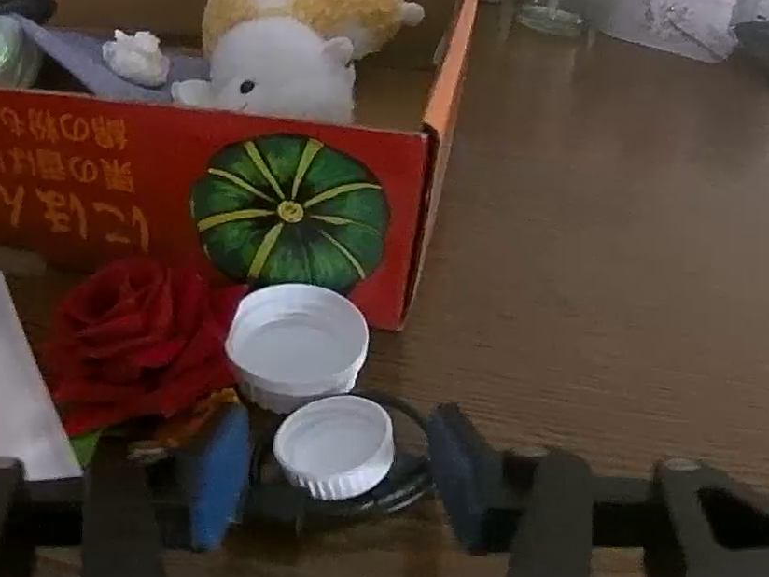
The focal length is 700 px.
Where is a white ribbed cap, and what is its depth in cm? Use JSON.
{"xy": [335, 446], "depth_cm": 16.9}
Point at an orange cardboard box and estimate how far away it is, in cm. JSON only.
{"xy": [86, 181], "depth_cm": 20.9}
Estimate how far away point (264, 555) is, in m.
0.158
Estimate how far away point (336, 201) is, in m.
0.194
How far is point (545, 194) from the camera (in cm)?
29.9
